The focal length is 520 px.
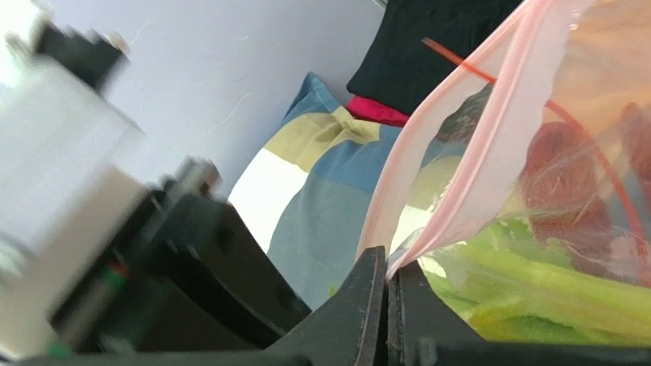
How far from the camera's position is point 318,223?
1.918 ft

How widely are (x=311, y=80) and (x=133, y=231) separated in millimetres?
783

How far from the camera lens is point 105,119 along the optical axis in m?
0.113

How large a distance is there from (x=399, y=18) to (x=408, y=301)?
81.0 centimetres

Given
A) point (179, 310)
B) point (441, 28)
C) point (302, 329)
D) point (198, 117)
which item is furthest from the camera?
point (198, 117)

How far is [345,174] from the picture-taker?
59.8 cm

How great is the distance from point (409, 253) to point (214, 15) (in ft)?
2.515

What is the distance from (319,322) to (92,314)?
0.074 metres

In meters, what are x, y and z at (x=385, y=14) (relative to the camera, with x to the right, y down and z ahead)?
(0.105, -0.285, 0.884)

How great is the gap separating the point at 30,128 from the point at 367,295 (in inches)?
2.85

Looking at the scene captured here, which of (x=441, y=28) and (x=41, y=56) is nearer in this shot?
(x=41, y=56)

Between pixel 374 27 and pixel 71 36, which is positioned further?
pixel 374 27

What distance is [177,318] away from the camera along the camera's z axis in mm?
145

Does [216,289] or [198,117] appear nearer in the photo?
[216,289]

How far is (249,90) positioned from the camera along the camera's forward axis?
87.0 cm

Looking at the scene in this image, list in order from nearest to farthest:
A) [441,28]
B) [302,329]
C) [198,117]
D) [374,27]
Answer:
[302,329] < [441,28] < [198,117] < [374,27]

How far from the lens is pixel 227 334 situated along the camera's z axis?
16.0 cm

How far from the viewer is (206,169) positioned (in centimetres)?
18.0

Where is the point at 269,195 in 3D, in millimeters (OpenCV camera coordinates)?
(-71, 18, 703)

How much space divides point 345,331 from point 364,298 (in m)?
0.018

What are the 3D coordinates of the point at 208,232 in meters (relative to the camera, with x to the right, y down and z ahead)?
(-0.033, 0.014, 0.154)

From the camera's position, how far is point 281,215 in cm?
65.5

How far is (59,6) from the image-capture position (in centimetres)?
71.6
